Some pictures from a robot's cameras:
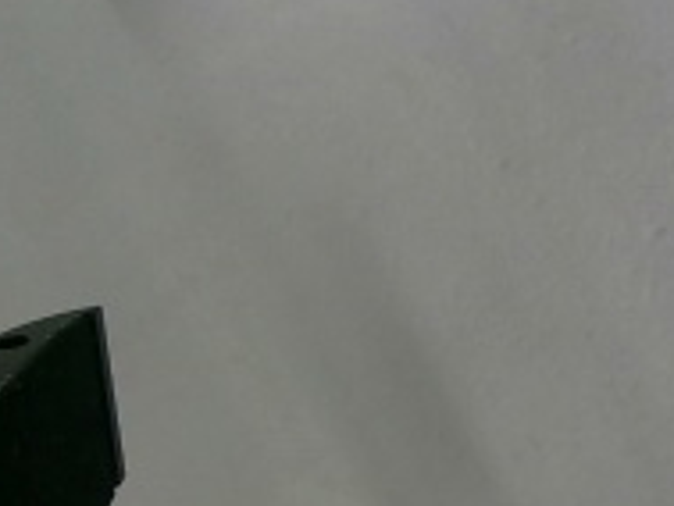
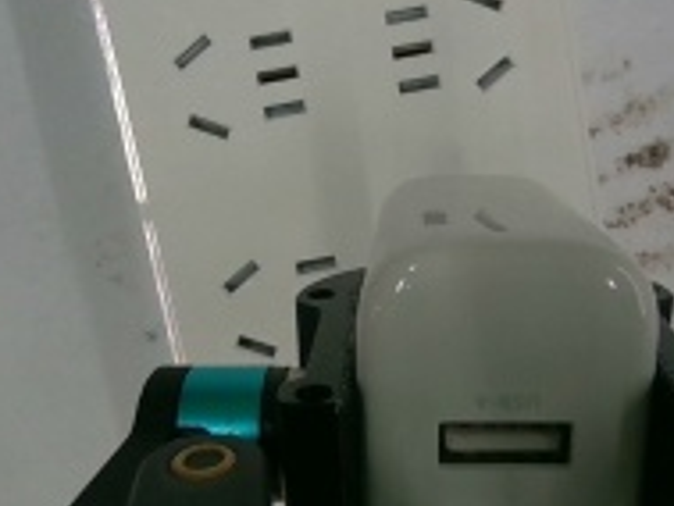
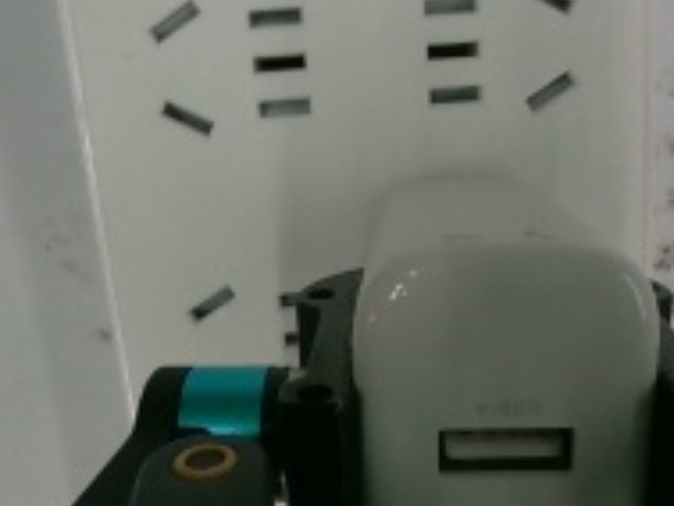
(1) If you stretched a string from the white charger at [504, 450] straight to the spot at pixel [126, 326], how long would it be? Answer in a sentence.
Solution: The distance separating the white charger at [504, 450] and the spot at pixel [126, 326] is roughly 6.9 cm.
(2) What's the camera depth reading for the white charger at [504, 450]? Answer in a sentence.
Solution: In this image, the depth of the white charger at [504, 450] is roughly 7.8 cm.
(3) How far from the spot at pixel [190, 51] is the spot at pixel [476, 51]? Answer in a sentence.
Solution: distance from the spot at pixel [476, 51] to the spot at pixel [190, 51] is roughly 4.2 cm
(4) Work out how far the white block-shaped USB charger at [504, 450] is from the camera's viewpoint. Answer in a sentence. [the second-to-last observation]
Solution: The range from the camera to the white block-shaped USB charger at [504, 450] is 7.8 cm.
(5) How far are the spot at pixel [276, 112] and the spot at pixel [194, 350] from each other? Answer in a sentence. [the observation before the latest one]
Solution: As the crow flies, the spot at pixel [276, 112] to the spot at pixel [194, 350] is 4.8 cm.
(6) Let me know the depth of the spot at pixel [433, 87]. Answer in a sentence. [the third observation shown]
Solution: Along the camera's viewing axis, the spot at pixel [433, 87] is 11.6 cm out.
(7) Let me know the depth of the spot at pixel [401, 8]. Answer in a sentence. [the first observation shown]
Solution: The camera sees the spot at pixel [401, 8] at a depth of 18.8 cm.
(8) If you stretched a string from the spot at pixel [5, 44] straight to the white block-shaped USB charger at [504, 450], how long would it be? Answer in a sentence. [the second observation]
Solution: The estimated distance from the white block-shaped USB charger at [504, 450] to the spot at pixel [5, 44] is 14.5 cm.
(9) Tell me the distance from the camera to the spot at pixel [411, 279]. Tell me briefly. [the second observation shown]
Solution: The spot at pixel [411, 279] sits 7.5 cm from the camera.
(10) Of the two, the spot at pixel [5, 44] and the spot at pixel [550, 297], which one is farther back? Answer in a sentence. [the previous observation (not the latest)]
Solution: As for the spot at pixel [5, 44] and the spot at pixel [550, 297], the farther away is the spot at pixel [5, 44].
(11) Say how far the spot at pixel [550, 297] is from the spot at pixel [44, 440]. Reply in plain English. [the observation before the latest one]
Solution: Straight-line distance, the spot at pixel [550, 297] to the spot at pixel [44, 440]: 14.5 cm.
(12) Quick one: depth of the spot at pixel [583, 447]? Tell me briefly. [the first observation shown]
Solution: The depth of the spot at pixel [583, 447] is 18.3 cm.
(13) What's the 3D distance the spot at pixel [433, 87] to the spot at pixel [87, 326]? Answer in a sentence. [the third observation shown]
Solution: From the spot at pixel [433, 87] to the spot at pixel [87, 326] it is 8.4 cm.
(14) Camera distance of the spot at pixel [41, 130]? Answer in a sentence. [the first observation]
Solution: The depth at the spot at pixel [41, 130] is 19.4 cm.
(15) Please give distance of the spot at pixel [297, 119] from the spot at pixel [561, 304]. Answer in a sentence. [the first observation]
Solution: The direct distance between the spot at pixel [297, 119] and the spot at pixel [561, 304] works out to 7.8 cm.
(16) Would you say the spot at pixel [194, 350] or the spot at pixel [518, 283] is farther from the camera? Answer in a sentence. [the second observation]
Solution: Comparing the spot at pixel [194, 350] with the spot at pixel [518, 283], the object at greater depth is the spot at pixel [194, 350].
